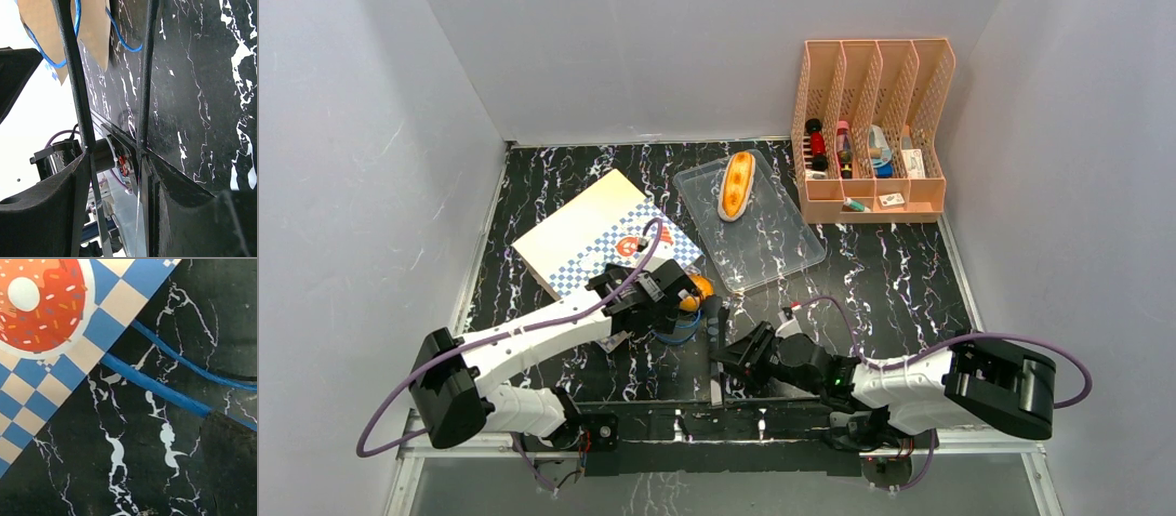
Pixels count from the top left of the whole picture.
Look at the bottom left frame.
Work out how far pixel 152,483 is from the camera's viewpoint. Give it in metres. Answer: 0.270 metres, roughly.
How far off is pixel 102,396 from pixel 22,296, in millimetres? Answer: They're about 123 millimetres apart.
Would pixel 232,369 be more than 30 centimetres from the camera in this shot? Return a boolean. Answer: False
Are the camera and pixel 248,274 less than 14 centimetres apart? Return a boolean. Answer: False
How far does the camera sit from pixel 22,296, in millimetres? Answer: Close to 143 millimetres.
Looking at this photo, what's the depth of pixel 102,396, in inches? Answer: It's about 10.2 inches away.
